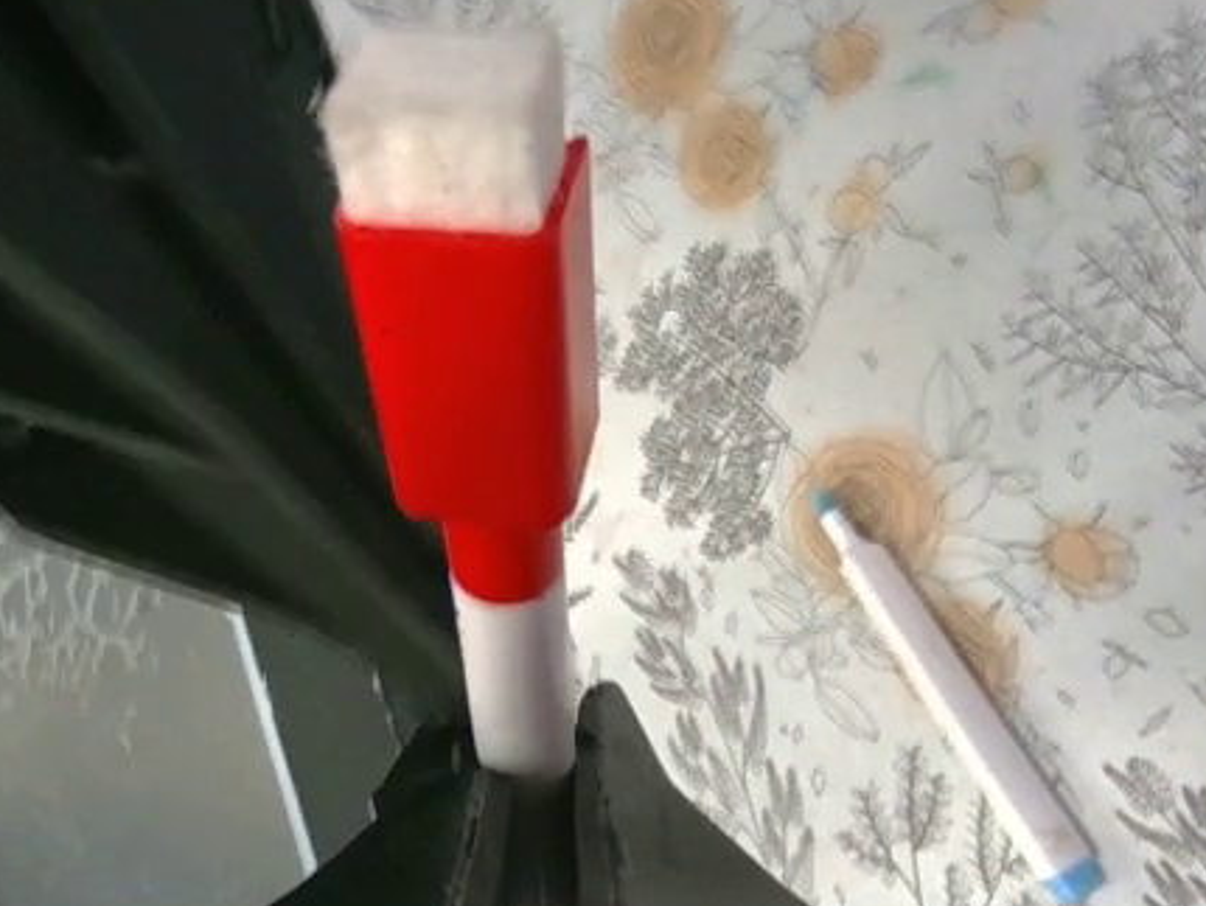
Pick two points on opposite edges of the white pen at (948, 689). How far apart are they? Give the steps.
Actual span ≈ 11.1 cm
Edges: (818, 494), (1086, 895)
Span in pixels = √((1086 - 818)² + (895 - 494)²) = 482 px
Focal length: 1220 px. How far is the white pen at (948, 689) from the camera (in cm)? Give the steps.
Depth = focal length · actual span / span in pixels = 1220 · 11.1 / 482 = 28.1 cm
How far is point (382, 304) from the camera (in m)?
0.07
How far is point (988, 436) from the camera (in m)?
0.29
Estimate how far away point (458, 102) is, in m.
0.06
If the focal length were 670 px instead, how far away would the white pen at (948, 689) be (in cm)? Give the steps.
Depth = focal length · actual span / span in pixels = 670 · 11.1 / 482 = 15.4 cm
